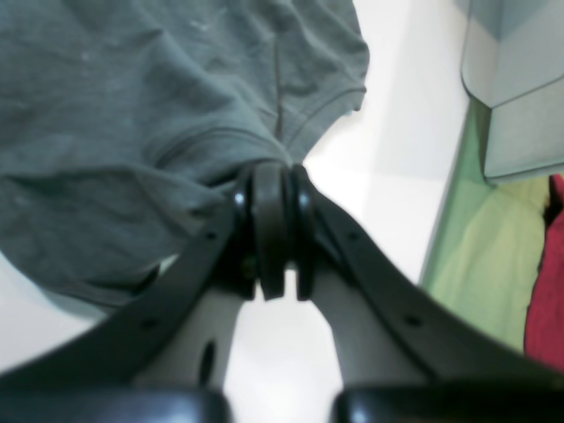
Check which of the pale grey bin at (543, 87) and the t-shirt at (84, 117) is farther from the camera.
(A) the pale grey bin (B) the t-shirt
(A)

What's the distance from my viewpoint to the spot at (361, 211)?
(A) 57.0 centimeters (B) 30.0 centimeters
(B)

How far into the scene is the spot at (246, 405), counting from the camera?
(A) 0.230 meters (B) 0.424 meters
(A)

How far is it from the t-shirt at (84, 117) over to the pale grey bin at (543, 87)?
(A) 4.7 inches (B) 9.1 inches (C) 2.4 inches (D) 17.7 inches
(D)

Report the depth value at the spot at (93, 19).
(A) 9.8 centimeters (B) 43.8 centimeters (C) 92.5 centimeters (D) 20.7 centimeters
(D)

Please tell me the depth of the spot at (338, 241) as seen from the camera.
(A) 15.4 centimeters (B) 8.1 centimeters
(B)

